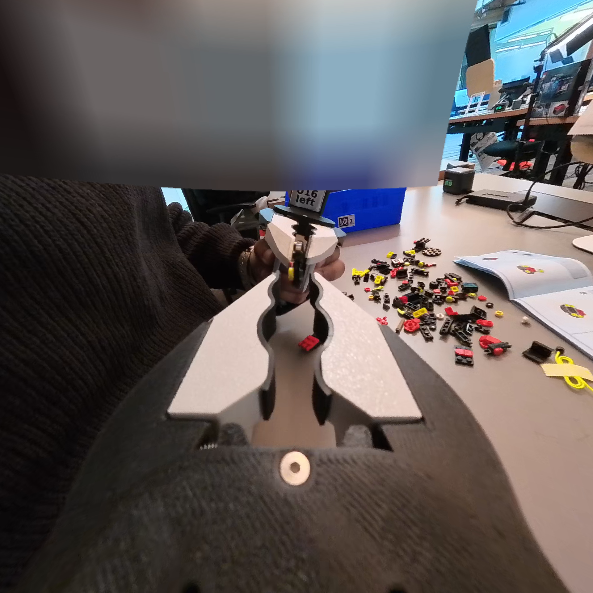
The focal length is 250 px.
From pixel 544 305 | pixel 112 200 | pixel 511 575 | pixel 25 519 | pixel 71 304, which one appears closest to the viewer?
pixel 511 575

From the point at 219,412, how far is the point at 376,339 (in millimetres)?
55

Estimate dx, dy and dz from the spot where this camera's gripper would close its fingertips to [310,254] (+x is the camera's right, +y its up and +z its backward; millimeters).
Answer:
(10, 16, -25)

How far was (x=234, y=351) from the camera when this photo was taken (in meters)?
0.082

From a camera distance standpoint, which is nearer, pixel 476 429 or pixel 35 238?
pixel 476 429

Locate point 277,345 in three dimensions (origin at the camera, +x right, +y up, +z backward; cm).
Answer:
(-2.5, -6.5, -33.1)

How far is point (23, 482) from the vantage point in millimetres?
126

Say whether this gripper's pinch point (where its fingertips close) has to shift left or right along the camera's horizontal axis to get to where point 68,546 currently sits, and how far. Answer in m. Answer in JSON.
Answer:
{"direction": "left", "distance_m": 0.040}

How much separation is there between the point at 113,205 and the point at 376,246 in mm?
461

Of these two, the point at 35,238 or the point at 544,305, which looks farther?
the point at 544,305

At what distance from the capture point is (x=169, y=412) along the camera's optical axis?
6.4cm

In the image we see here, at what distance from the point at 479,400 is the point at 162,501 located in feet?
0.871

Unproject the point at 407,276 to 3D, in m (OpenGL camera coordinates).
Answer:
(0.183, 0.033, -0.409)

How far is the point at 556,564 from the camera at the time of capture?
14.0 centimetres

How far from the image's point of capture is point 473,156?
345.4 centimetres

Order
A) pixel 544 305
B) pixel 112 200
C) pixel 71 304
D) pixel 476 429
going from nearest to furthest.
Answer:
pixel 476 429 < pixel 71 304 < pixel 112 200 < pixel 544 305

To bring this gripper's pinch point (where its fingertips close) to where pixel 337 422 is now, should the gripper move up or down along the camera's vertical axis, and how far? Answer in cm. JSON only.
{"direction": "down", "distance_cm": 5.2}

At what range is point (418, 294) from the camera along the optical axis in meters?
0.352

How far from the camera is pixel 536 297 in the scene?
312mm

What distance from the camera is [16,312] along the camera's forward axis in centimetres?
13.4

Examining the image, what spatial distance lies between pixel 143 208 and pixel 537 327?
44.0 centimetres

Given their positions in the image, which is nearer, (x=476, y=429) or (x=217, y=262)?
(x=476, y=429)

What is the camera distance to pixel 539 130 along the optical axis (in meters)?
1.774

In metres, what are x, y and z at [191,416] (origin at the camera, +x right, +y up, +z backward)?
(-0.027, -0.030, -0.063)

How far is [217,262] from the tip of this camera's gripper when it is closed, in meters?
0.245

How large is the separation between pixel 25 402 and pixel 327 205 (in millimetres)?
559

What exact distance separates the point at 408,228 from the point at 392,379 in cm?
58.7
